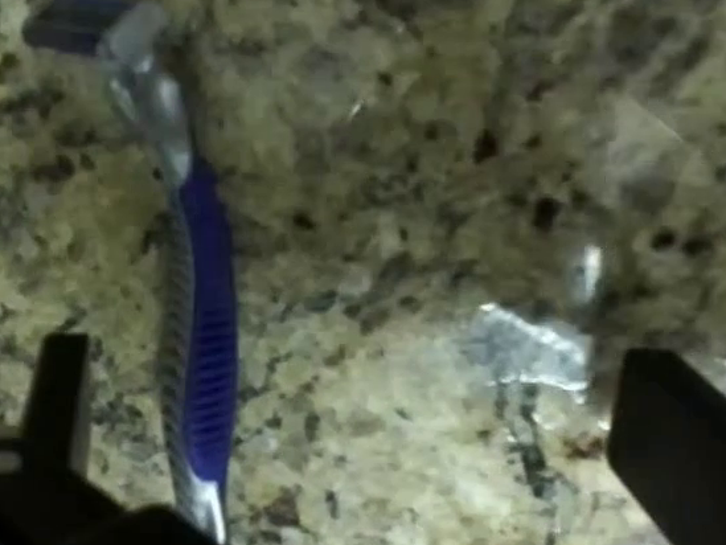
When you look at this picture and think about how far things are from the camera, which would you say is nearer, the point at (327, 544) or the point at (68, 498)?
The point at (68, 498)
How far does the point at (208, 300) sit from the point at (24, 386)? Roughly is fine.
5 centimeters
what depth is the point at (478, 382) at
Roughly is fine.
18 centimeters
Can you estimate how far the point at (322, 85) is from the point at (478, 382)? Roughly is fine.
6 centimeters
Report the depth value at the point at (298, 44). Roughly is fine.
16 centimeters
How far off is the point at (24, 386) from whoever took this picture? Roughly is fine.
18 centimeters
